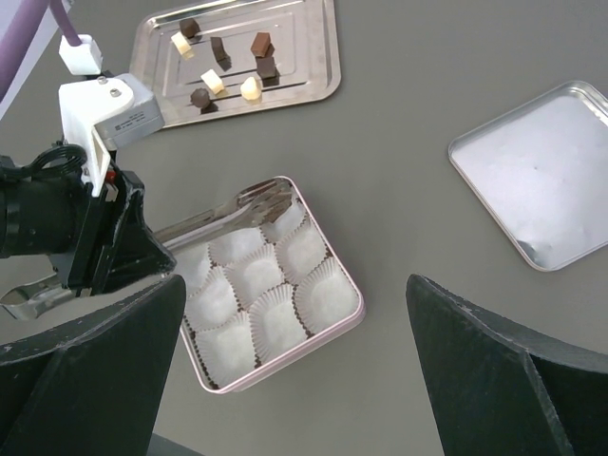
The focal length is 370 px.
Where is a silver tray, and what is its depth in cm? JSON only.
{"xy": [535, 165], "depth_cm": 43.0}
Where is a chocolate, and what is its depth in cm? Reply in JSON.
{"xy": [260, 45], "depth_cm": 56.6}
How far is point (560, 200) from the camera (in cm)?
41.0
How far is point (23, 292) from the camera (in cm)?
27.7
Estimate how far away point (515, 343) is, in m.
0.080
